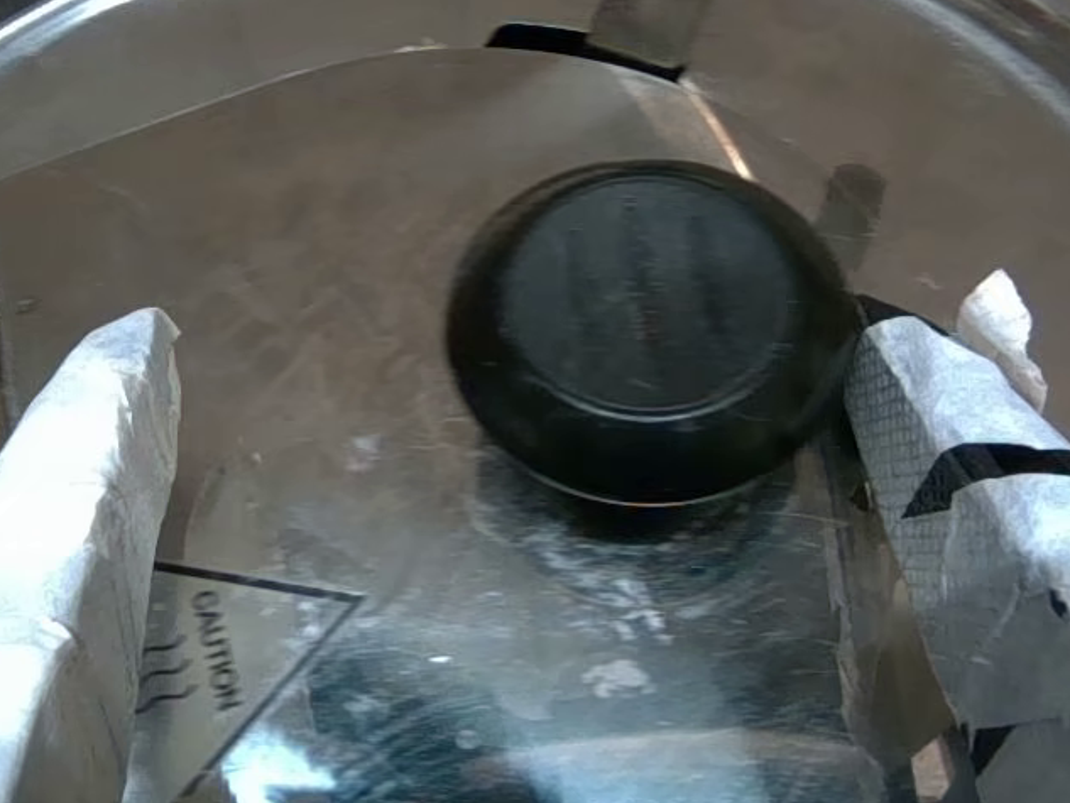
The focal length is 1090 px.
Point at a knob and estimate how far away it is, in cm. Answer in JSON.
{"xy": [649, 322], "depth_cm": 11.0}
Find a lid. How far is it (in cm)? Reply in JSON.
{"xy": [354, 195], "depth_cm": 14.6}
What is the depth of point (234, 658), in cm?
11.7
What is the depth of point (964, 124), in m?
0.147
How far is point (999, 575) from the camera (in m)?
0.085
